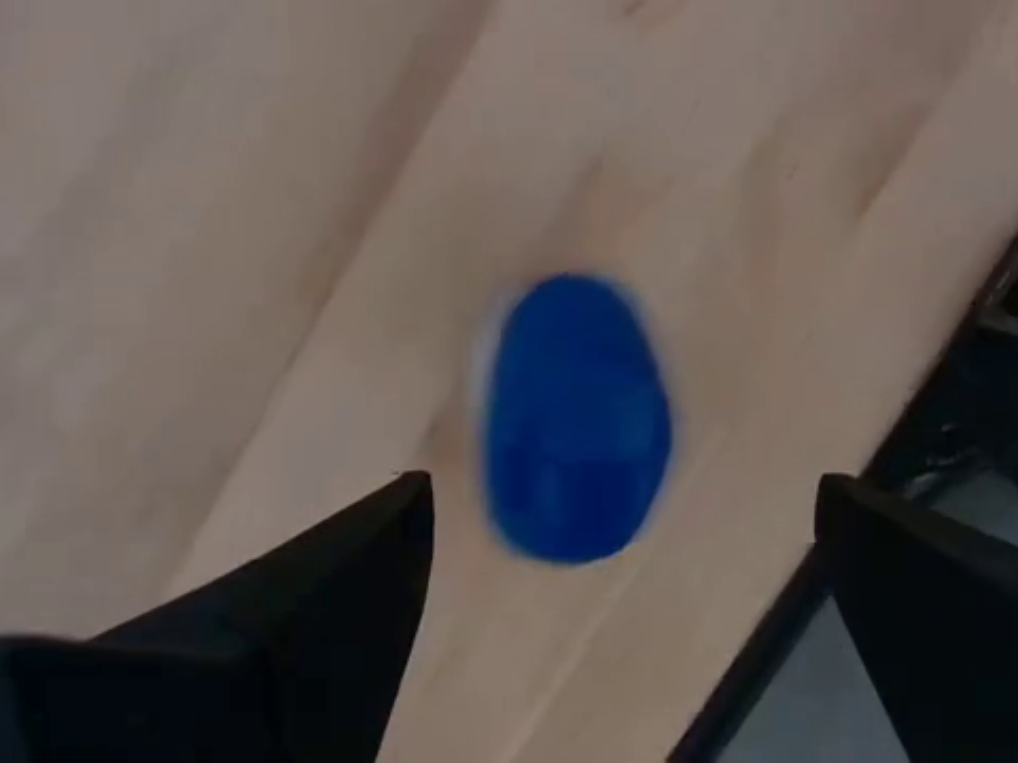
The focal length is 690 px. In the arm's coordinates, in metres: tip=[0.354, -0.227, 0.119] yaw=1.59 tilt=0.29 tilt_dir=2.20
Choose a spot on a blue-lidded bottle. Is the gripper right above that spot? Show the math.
Blue-lidded bottle: at (573, 416)
Going straight down, the gripper lands at: (590, 457)
Offset right in the picture ≈ -0.003 m
Offset up in the picture ≈ 0.008 m
Picture right, in the arm's axes = (cos(yaw), sin(yaw)) = (cos(1.59), sin(1.59)) = (-0.019, 1.000)
Picture up, in the arm's axes = (-sin(yaw), cos(yaw)) = (-1.000, -0.019)
Move = offset right · picture right + offset up · picture up = -0.003 · (-0.019, 1.000) + 0.008 · (-1.000, -0.019) = (-0.008, -0.003) m
Target = tip + move = (0.354, -0.227) + (-0.008, -0.003) = (0.346, -0.230) m
Distance to move = √((-0.008)² + (-0.003)²) = 0.009 m
Lined up (within 0.02 m)? 0.009 < 0.02, so yes
